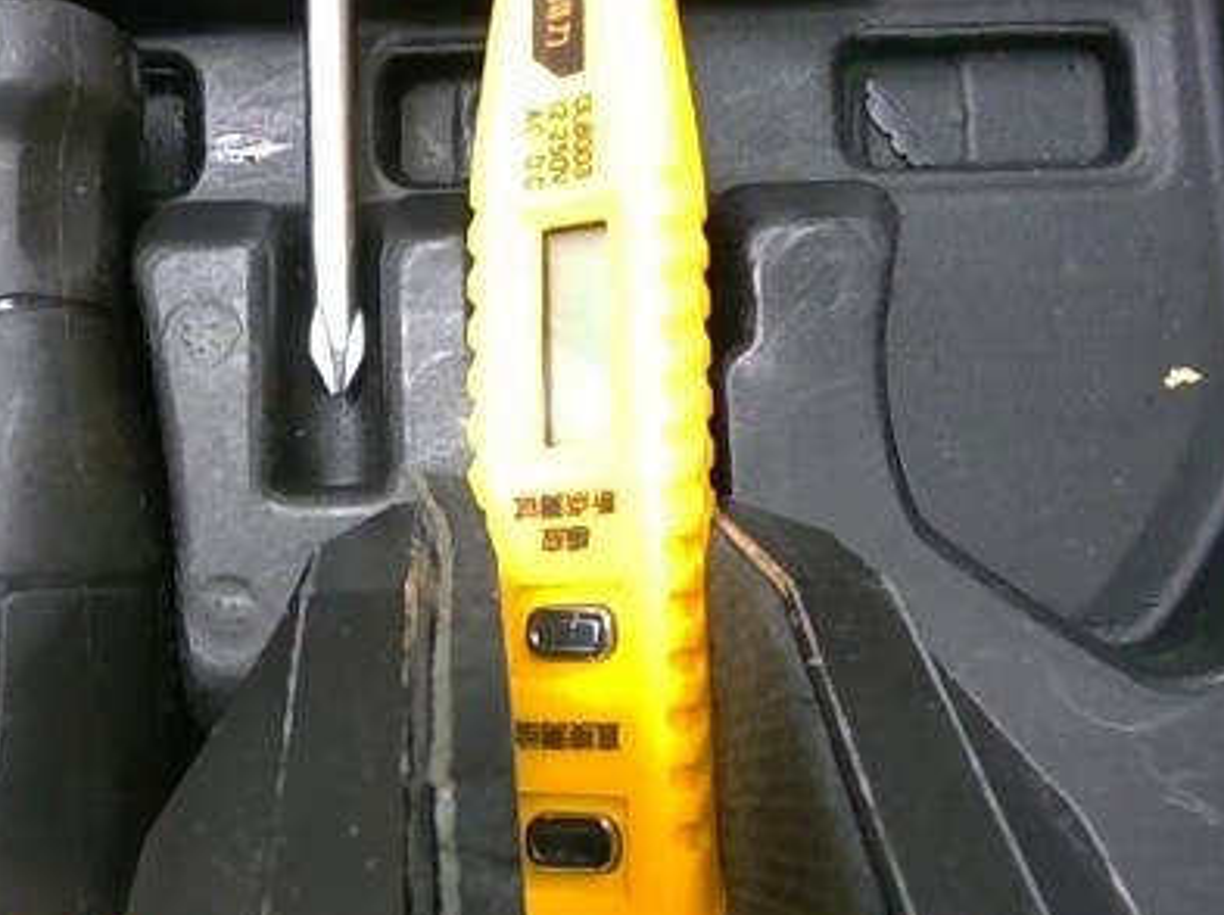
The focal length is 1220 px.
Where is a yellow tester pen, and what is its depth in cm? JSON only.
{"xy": [590, 387], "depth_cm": 9.2}
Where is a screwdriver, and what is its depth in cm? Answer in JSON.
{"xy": [17, 574], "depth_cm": 9.8}
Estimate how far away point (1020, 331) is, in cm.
10.9
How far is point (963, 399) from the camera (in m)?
0.11
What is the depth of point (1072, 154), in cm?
11.3
